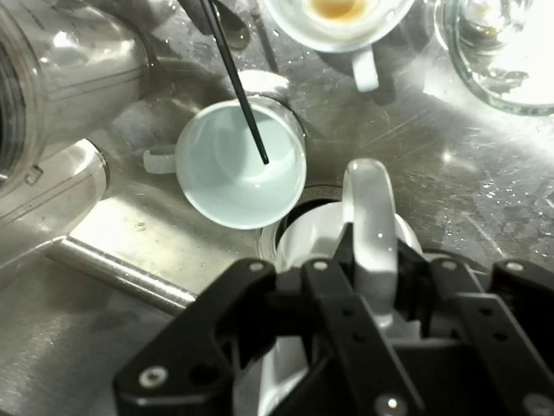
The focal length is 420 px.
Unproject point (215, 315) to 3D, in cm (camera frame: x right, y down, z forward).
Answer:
(-1.5, 2.6, 10.2)

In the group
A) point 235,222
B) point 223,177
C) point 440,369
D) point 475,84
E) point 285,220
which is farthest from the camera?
point 285,220

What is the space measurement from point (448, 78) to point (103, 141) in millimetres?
279

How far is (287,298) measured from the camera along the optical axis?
120 millimetres

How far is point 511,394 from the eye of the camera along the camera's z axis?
6.9 centimetres

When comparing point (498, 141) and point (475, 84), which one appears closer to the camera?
point (475, 84)

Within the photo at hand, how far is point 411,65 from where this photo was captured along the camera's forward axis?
301mm

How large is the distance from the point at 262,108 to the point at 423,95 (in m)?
0.127

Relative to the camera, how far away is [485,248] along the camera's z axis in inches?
13.64

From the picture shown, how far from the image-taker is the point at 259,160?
334 millimetres

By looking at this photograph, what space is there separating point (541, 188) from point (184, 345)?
12.65 inches

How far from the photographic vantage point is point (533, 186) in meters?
0.319

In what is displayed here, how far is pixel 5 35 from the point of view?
161 millimetres

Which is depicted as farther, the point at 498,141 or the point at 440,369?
the point at 498,141

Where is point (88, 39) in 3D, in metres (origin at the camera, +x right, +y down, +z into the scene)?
(-0.101, -0.091, 0.231)

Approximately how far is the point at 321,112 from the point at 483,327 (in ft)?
0.849

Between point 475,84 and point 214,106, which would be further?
point 214,106

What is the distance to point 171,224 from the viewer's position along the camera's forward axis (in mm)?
383

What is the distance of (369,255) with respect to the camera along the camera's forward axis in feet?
0.454

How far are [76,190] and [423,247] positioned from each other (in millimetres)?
280

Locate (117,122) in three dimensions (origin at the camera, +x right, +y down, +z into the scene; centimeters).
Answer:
(-13.2, -7.1, 35.5)

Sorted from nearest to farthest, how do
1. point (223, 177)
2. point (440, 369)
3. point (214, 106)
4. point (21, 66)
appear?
point (440, 369), point (21, 66), point (214, 106), point (223, 177)

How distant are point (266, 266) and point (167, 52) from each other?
0.841 ft
